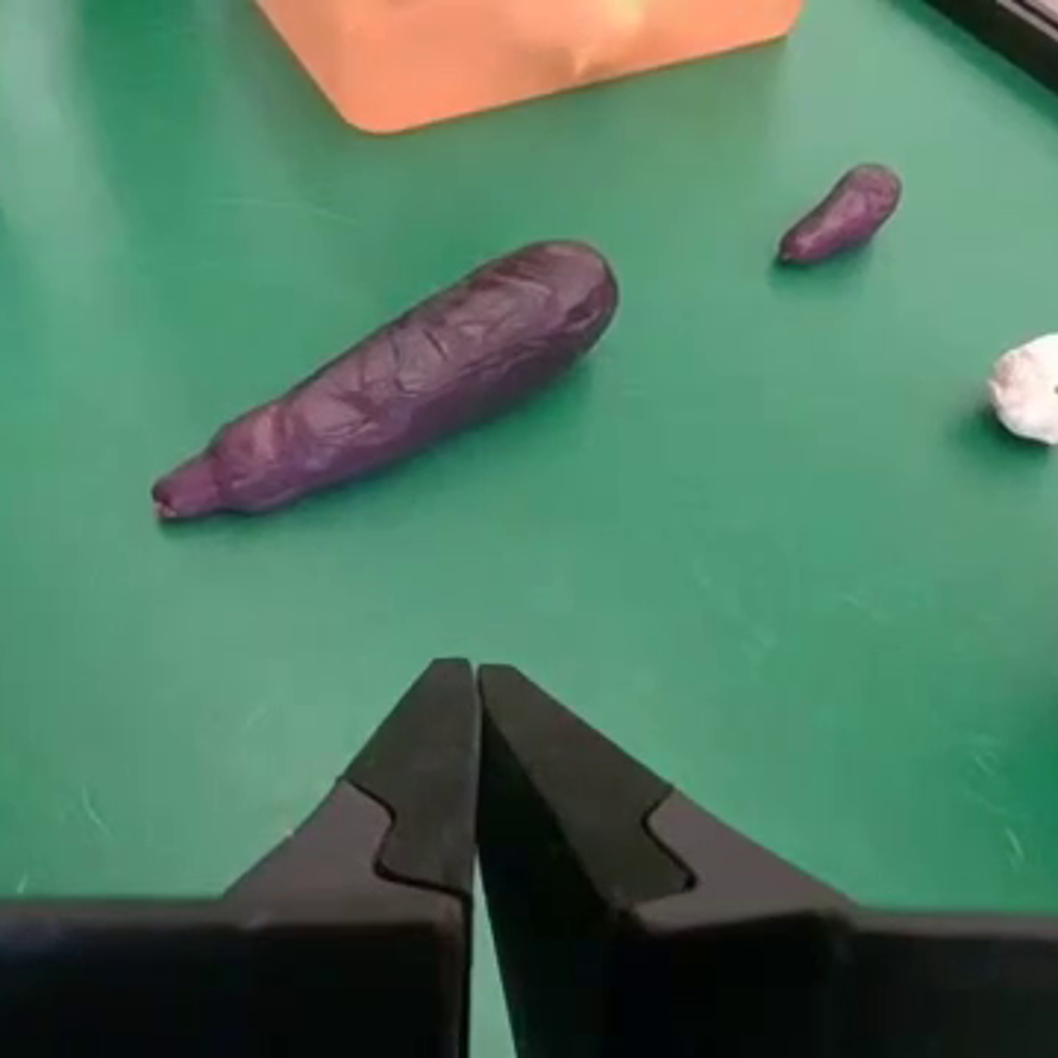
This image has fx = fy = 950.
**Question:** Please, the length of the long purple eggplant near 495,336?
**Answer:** 15.4 cm

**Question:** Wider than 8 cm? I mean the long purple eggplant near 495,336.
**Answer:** no

